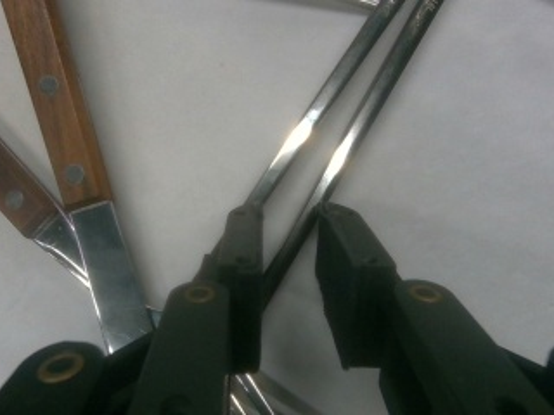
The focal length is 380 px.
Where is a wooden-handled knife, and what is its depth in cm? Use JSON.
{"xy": [23, 18], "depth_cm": 12.0}
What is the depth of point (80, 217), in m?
0.113
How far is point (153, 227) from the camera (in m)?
0.119
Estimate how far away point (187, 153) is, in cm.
12.1
